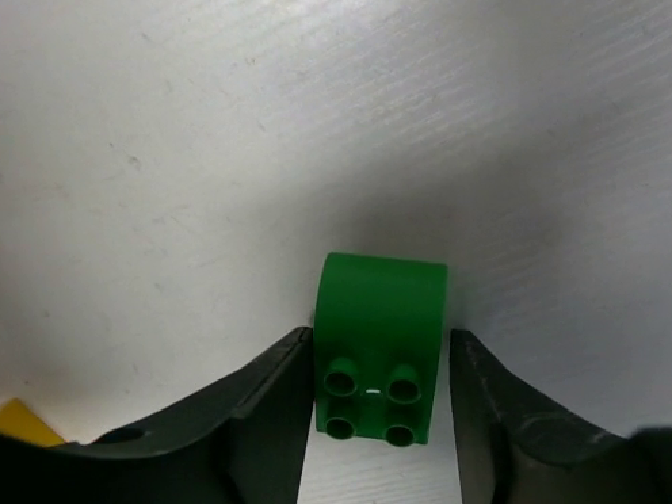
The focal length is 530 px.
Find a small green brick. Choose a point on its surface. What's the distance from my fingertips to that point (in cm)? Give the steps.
Where the fingertips would meet: pixel (381, 341), depth ≈ 14.9 cm
Small green brick: pixel (378, 313), depth ≈ 12.9 cm
Forward = object depth - fingertip depth = 12.9 - 14.9 = -2.0 cm
Right of the fingertips ≈ 0.0 cm
Down from the fingertips ≈ -0.9 cm
Distance = sqrt(forward^2 + right^2 + down^2) = sqrt((-2.0)^2 + 0.0^2 + (-0.9)^2) = 2.2 cm
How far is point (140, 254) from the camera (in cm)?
14.6
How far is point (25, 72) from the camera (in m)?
0.123
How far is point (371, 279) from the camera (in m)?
0.132
